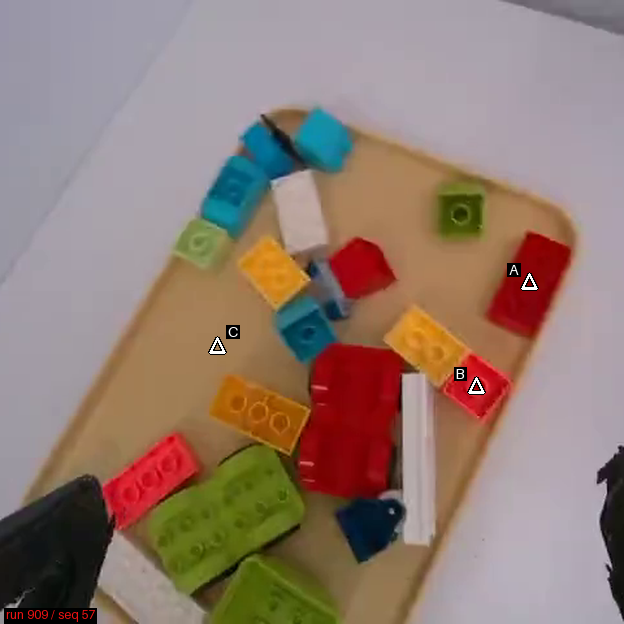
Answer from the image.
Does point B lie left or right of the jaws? Right.
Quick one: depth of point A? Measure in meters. 0.332m.
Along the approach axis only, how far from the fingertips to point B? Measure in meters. 0.199m.
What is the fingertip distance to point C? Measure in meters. 0.297m.
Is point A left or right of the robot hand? Right.
